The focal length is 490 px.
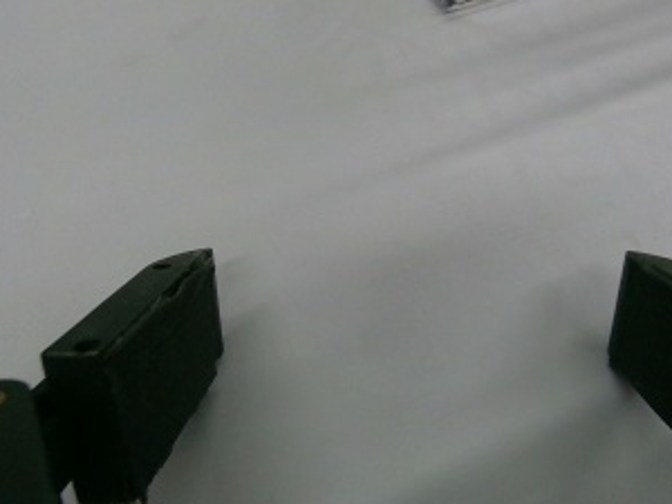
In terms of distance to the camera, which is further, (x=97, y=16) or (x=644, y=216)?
(x=97, y=16)

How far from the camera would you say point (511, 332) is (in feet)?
0.335

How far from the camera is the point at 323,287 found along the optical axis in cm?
11.0

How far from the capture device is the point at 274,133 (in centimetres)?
13.2

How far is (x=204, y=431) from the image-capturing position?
97mm

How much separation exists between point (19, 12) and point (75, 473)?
159 millimetres

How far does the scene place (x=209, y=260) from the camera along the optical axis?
0.295 ft

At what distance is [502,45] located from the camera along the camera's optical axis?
14.3cm

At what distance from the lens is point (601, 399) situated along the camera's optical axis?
9.4 centimetres

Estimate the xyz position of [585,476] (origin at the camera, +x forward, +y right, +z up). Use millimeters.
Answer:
(88, 47, -42)

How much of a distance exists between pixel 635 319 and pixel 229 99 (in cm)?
11.4

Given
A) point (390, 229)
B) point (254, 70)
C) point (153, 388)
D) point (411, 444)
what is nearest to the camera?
point (153, 388)

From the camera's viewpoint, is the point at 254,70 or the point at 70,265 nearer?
the point at 70,265

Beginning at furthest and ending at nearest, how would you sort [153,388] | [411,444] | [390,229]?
[390,229], [411,444], [153,388]

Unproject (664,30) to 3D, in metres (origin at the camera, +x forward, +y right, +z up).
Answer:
(0.143, 0.102, 0.069)

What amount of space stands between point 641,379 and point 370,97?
96 mm

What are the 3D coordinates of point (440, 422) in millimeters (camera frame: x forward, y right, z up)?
(95, 21, -34)

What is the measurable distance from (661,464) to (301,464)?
0.220 feet

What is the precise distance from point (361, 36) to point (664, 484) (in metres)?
0.136

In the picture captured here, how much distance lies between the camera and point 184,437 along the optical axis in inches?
3.81

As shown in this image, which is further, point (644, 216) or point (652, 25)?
point (652, 25)

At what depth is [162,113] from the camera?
13.8cm

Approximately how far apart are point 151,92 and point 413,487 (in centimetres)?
12.3
